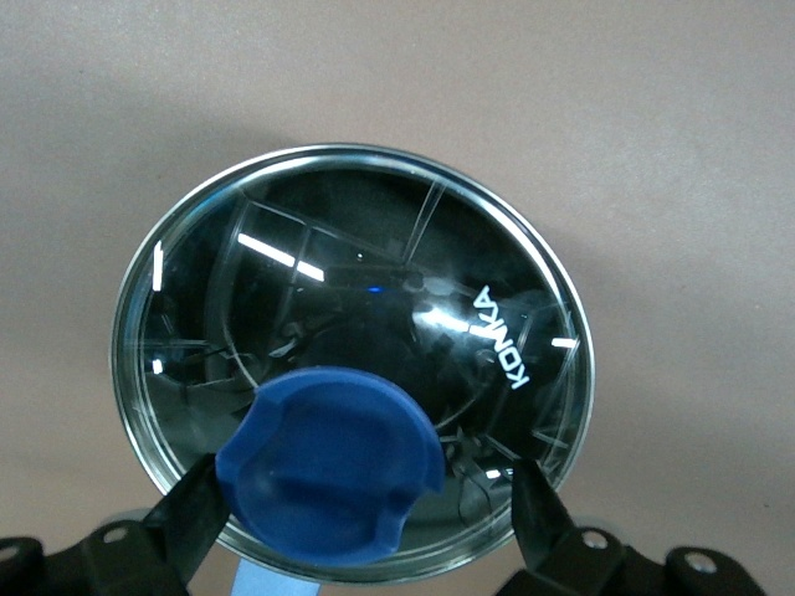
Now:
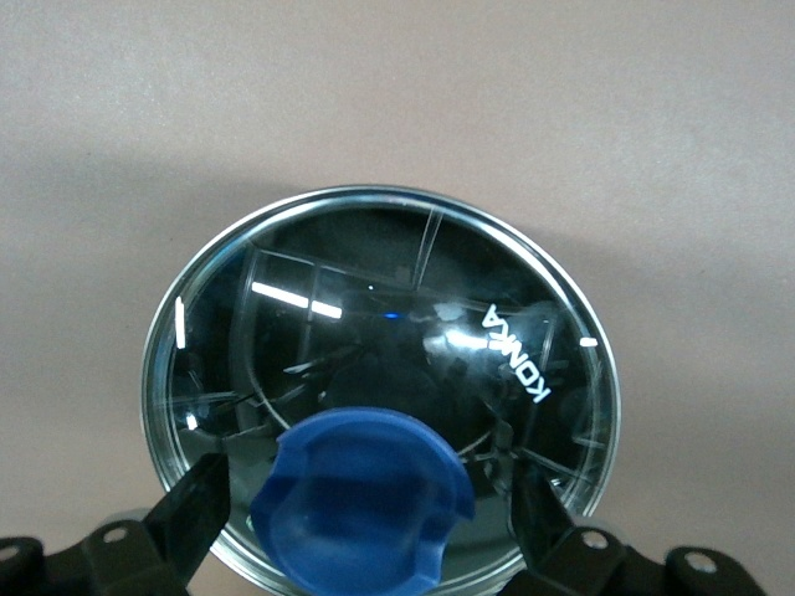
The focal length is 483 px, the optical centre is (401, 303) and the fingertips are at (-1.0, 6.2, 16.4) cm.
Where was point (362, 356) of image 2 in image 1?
[346, 321]
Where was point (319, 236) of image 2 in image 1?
[315, 195]
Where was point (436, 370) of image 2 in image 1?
[421, 343]
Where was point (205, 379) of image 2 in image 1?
[178, 325]
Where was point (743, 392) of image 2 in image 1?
[701, 408]
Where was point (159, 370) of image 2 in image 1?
[134, 309]
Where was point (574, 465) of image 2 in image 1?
[534, 458]
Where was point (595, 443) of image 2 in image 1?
[558, 440]
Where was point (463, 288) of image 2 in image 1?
[457, 266]
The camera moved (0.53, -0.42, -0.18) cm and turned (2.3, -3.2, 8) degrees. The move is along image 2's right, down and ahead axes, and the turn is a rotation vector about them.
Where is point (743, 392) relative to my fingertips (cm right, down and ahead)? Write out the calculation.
In image 1: (701, 408)
Lens distortion: small
With the camera's turn undone = (701, 408) rotated by (-2.3, 3.2, -8) degrees = (756, 386)
Disparity in x = 756 - 743 = 13 px
Pixels from centre = 756 - 401 = 355 px
Depth = (focal length × move right - pixels from centre × move ahead) / disparity = (483 × 0.53 - 355 × (-0.18)) / 13 = (255.99 - (-63.9)) / 13 = 319.89 / 13 = 24.6 cm
Right of the camera ≈ 17.6 cm
Down from the camera ≈ 4.6 cm
From the fingertips = (right, down, depth) - fingertips = (17.6, 4.6, 24.6) - (-1.0, 6.2, 16.4) = (18.6, -1.6, 8.2) cm
Between the fingers? no
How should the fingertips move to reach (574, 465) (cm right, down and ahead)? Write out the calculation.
In image 1: (534, 458)
Lens distortion: small, but the point shifts too little to triangulate reliably
Estimated depth ≈ 18.6 cm
Right of the camera = (x - centre x) × depth / focal length = (574 - 401) × 18.6 / 483 = 6.7 cm
Down from the camera = (y - centre y) × depth / focal length = (465 - 303) × 18.6 / 483 = 6.2 cm
From the fingertips = (right, down, depth) - fingertips = (6.7, 6.2, 18.6) - (-1.0, 6.2, 16.4) = (7.7, 0.0, 2.2) cm
Between the fingers? no
